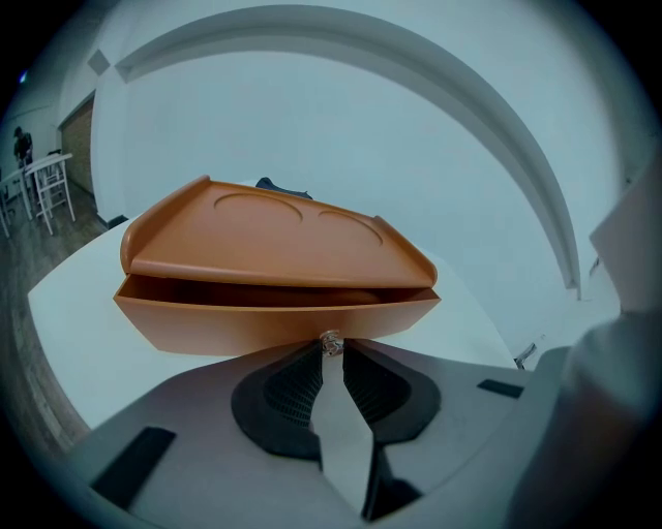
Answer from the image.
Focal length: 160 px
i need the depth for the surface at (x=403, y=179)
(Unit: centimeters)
It's roughly 61.7 cm from the lens.

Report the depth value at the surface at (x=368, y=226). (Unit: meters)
Roughly 0.191 m from the viewpoint.

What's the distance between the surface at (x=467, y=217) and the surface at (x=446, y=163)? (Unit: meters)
Best guess: 0.308 m.

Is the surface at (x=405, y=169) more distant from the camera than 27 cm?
yes

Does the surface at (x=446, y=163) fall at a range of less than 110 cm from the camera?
yes

